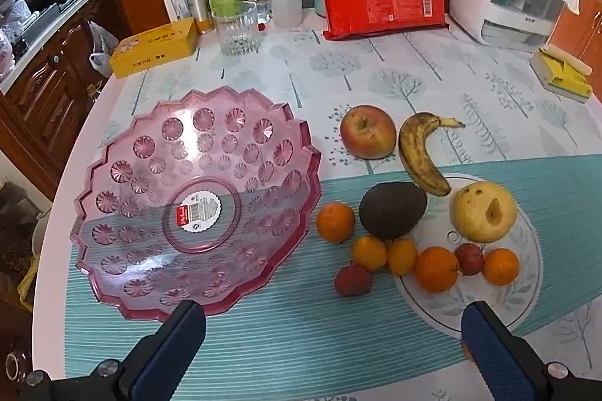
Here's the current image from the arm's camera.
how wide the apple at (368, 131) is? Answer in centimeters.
6.5
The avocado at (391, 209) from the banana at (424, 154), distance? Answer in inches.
4.0
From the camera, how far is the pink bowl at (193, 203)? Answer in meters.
0.331
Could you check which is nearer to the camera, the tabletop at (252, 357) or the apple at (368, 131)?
tabletop
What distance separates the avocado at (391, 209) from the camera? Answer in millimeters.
287
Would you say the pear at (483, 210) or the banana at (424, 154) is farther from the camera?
banana
